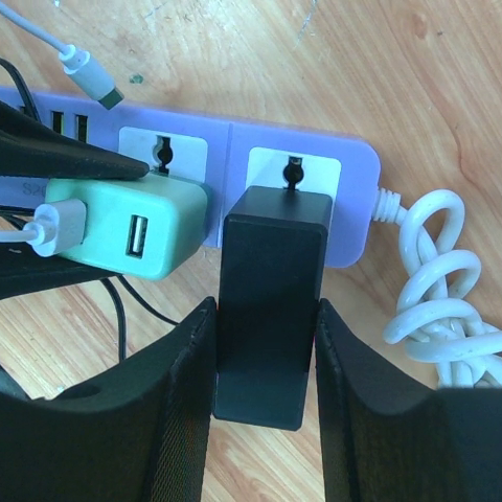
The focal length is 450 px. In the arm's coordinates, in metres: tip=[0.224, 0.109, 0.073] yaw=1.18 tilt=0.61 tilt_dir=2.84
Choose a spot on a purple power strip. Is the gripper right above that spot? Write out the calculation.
Purple power strip: at (232, 136)
Where the gripper would land: (267, 307)
Gap right in the image: about -0.016 m
Gap up in the image: about 0.054 m
Image right, in the arm's axes = (cos(yaw), sin(yaw)) = (cos(1.18), sin(1.18)) = (0.381, 0.925)
Image up, in the arm's axes = (-sin(yaw), cos(yaw)) = (-0.925, 0.381)
Move = gap right * image right + gap up * image up = -0.016 * (0.381, 0.925) + 0.054 * (-0.925, 0.381) = (-0.056, 0.006) m
New position = tip + move = (0.224, 0.109) + (-0.056, 0.006) = (0.168, 0.115) m
Length of the move = sqrt((-0.056)^2 + 0.006^2) = 0.056 m
Lined up (within 0.02 m)? 0.056 >= 0.02, so no
